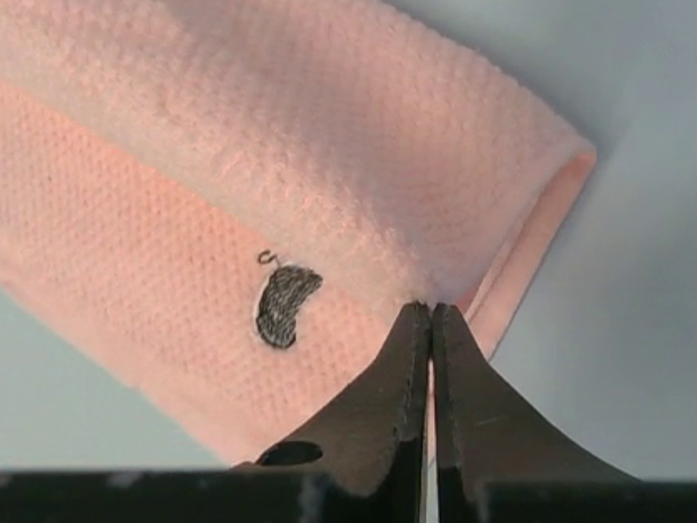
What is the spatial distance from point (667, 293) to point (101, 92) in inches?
7.48

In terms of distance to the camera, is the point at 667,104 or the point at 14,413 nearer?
the point at 667,104

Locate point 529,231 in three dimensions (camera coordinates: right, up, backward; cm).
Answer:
(6.0, 1.0, -21.3)

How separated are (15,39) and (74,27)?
2.1 cm

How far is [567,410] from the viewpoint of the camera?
21.6cm

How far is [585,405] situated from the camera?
0.215 meters

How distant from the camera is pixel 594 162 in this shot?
209 millimetres

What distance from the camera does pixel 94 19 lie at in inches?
8.22

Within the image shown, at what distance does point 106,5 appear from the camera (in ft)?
0.688

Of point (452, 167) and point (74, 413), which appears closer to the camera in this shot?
point (452, 167)

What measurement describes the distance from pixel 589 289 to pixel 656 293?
0.073 ft

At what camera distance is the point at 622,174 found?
216mm

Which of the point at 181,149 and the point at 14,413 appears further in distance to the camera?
the point at 14,413

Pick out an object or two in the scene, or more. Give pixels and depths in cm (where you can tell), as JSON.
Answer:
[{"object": "towel", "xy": [223, 97], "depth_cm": 19.6}, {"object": "dark motif", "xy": [286, 308]}]

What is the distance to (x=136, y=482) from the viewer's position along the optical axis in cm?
3.6

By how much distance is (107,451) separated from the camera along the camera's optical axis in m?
0.287

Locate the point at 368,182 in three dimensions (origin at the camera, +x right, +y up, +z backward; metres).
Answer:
(0.006, 0.021, -0.184)

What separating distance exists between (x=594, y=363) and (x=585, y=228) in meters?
0.047
